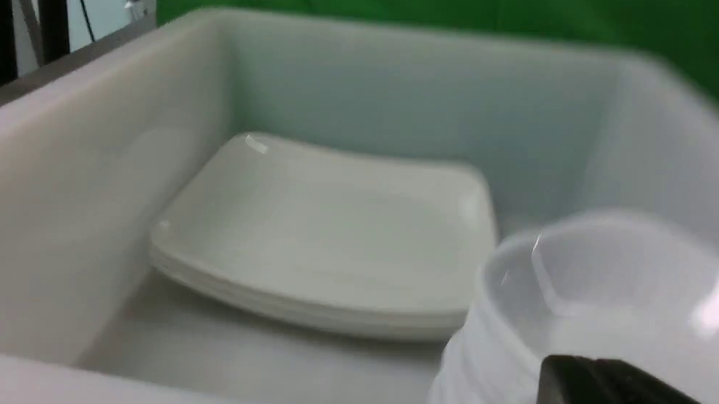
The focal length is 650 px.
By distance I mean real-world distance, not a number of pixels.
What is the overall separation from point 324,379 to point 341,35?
1.061 feet

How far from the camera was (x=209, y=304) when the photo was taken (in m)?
0.431

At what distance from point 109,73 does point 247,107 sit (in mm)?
230

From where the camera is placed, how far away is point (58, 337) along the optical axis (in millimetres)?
353

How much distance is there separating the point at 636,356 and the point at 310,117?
0.420 meters

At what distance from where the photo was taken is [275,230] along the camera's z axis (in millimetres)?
489

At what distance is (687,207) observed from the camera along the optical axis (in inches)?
16.75

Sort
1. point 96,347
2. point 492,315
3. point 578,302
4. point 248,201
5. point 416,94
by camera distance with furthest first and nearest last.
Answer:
point 416,94 → point 248,201 → point 96,347 → point 578,302 → point 492,315

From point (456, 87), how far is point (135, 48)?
0.276 metres

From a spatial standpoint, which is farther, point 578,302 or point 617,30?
point 617,30

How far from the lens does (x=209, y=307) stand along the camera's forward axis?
0.429 meters

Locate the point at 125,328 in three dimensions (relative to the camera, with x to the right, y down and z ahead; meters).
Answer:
(-0.144, 0.078, 0.398)

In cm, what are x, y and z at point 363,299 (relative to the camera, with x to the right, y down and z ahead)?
(0.2, 6.1, 40.7)

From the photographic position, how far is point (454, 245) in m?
0.494

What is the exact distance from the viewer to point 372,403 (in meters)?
0.370

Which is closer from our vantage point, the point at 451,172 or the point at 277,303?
the point at 277,303

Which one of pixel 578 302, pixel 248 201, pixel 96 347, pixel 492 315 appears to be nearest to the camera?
pixel 492 315

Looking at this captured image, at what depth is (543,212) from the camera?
24.51 inches

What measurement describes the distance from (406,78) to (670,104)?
21.5 centimetres

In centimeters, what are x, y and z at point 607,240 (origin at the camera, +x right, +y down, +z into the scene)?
(10.8, 1.7, 28.7)

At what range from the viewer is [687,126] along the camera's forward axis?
455 millimetres

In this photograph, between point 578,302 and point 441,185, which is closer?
point 578,302

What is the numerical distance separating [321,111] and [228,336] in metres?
0.271
